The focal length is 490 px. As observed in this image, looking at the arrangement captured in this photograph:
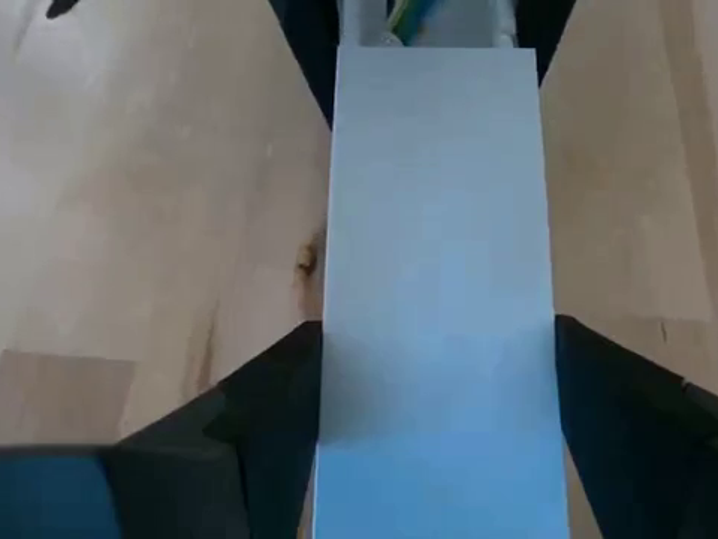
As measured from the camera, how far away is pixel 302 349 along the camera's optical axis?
0.091 metres

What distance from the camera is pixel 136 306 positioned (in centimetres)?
15.2

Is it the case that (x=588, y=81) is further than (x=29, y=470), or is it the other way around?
(x=588, y=81)

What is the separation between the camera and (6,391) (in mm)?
146

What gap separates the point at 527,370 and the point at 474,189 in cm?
3.9

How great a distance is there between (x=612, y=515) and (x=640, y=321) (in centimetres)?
7.6

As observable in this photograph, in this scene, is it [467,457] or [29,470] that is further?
[467,457]

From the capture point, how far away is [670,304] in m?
0.136

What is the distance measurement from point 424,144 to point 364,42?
34 millimetres

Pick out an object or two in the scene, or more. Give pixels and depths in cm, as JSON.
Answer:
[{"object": "flat cover strip", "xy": [431, 300], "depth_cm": 9.6}]

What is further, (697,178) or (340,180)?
(697,178)

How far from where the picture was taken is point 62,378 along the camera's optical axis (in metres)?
0.146

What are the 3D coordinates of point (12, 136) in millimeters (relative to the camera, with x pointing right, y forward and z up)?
(-123, 179, 47)

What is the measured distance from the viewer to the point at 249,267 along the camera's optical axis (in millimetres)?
153

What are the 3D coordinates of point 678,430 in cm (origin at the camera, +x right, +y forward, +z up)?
(4.1, 5.9, -2.1)

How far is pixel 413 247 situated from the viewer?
0.327 ft

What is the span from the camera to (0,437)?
0.141 m

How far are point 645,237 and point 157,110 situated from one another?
0.171m
